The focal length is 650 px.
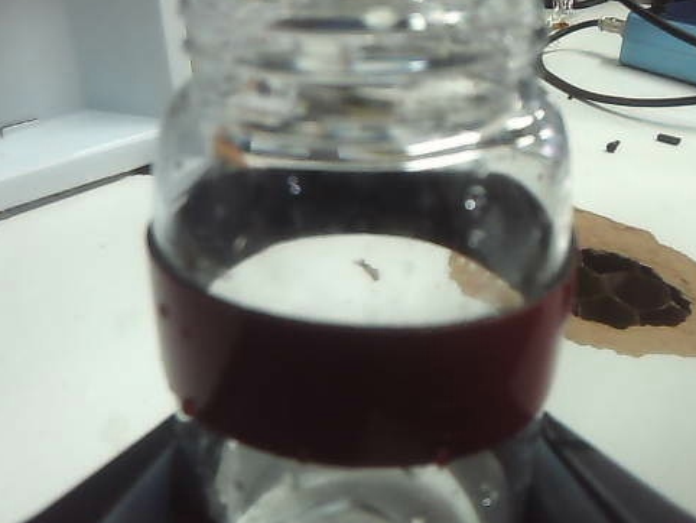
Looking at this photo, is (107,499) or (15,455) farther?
(15,455)

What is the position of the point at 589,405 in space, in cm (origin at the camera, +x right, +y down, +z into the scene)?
(7.4, 4.4, 19.9)

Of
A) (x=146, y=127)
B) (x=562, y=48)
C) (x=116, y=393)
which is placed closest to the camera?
(x=116, y=393)

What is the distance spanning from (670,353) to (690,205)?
10.8cm

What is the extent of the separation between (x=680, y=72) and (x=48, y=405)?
42.1 cm

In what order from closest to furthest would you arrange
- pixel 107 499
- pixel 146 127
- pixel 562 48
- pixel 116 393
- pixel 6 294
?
pixel 107 499
pixel 116 393
pixel 6 294
pixel 146 127
pixel 562 48

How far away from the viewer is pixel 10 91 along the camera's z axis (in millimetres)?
343

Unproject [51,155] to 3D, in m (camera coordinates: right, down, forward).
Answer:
(-0.147, -0.053, 0.328)

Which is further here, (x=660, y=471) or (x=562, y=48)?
(x=562, y=48)

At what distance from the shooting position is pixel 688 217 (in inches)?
11.31

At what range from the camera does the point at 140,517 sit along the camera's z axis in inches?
3.13

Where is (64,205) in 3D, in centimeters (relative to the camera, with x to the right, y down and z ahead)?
(-13.7, -2.7, 31.8)

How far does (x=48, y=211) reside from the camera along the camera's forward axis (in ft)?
1.032

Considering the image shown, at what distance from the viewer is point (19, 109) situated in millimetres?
350

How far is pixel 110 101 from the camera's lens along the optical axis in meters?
0.364

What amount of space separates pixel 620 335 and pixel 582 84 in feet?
0.813

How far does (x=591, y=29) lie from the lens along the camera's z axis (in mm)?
518

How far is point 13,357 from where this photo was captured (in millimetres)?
234

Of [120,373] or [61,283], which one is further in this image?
[61,283]

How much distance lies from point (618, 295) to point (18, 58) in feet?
1.005

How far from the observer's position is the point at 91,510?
73 millimetres

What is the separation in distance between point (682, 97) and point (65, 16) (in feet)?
1.172

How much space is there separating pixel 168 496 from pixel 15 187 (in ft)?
0.887
